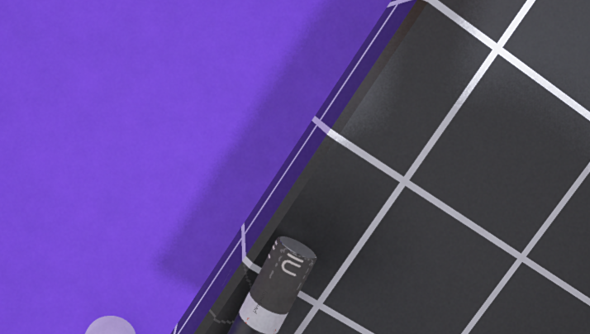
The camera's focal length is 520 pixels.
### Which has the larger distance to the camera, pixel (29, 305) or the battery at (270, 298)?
Pixel (29, 305).

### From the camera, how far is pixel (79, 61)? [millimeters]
Its depth is about 831 millimeters.

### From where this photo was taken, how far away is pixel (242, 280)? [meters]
About 0.129 meters.

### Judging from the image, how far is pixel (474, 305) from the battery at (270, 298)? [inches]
It comes to 2.2 inches.

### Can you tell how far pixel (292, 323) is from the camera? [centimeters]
It's roughly 13.3 centimeters from the lens.

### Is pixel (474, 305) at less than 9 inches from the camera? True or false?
true

